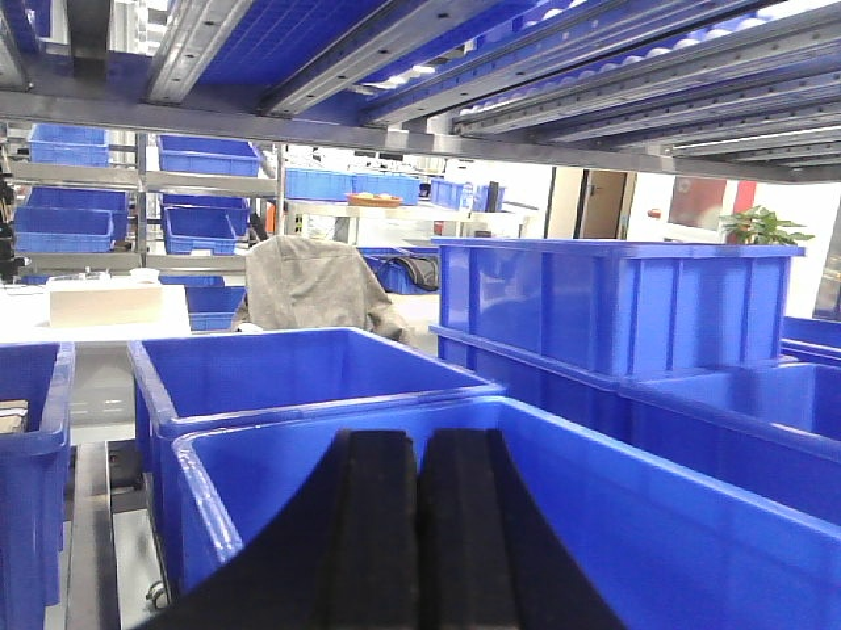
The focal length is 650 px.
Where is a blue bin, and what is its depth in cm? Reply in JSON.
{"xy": [606, 307], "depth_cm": 76.0}
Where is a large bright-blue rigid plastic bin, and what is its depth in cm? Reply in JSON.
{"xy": [687, 551], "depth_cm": 44.0}
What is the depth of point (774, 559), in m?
0.387
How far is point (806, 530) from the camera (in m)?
0.371
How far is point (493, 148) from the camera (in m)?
1.054
